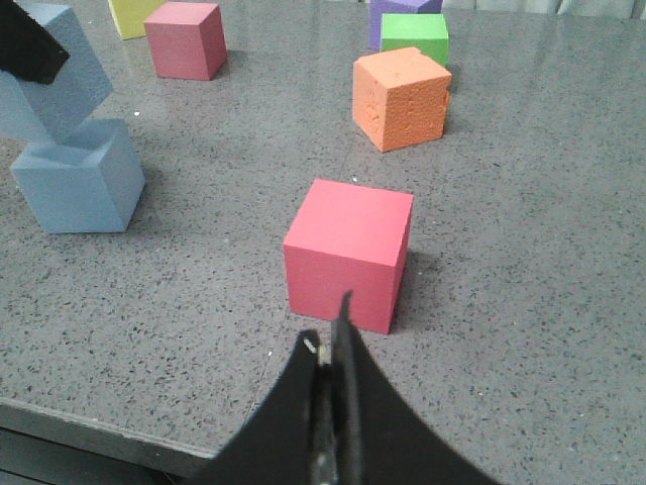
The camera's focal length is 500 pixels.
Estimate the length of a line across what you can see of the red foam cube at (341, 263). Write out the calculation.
True size ≈ 8.1 cm
Opposite edges: (329, 319), (359, 186)
Size in pixels = √((359 − 329)² + (319 − 186)²) = 136 px
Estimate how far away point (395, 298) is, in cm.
29.6
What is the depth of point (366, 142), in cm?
44.3
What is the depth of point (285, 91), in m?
0.517
